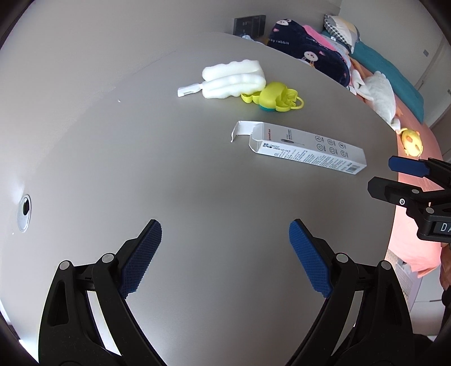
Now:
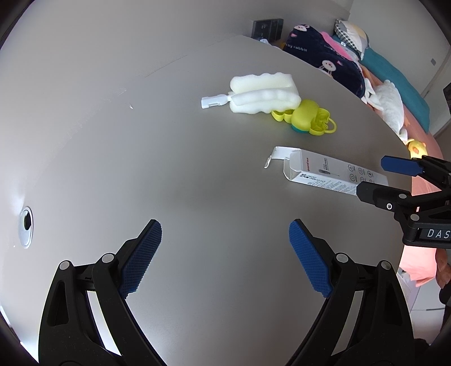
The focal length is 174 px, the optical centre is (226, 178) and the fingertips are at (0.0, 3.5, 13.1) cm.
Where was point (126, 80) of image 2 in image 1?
[116, 79]
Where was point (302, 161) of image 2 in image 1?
[264, 132]
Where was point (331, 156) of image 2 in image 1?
[296, 128]
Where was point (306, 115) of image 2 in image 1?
[271, 94]
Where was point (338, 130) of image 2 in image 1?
[307, 107]
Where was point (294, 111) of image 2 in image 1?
[261, 93]
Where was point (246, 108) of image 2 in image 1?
[216, 93]
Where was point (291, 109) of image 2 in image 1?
[258, 91]
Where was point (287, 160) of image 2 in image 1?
[251, 134]
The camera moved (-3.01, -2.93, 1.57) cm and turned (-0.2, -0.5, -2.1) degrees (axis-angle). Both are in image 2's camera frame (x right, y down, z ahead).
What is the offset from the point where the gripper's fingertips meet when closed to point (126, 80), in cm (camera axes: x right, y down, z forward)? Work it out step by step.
Match in image 1: (116, 79)
Lens distortion: too large to triangulate
Depth: about 20.6 cm
Right of the camera: about -15.4 cm
Down from the camera: about -15.2 cm
Offset = (right, down, depth) - fingertips = (-15.4, -15.2, 20.6) - (0.0, 3.5, 13.1) = (-15.4, -18.7, 7.5) cm
Between the fingers? no
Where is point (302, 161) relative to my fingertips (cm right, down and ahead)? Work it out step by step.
Match in image 1: (264, 132)
Lens distortion: too large to triangulate
Depth: about 15.0 cm
Right of the camera: about 7.1 cm
Down from the camera: about -1.6 cm
Offset = (right, down, depth) - fingertips = (7.1, -1.6, 15.0) - (0.0, 3.5, 13.1) = (7.1, -5.1, 1.9) cm
Between the fingers? no
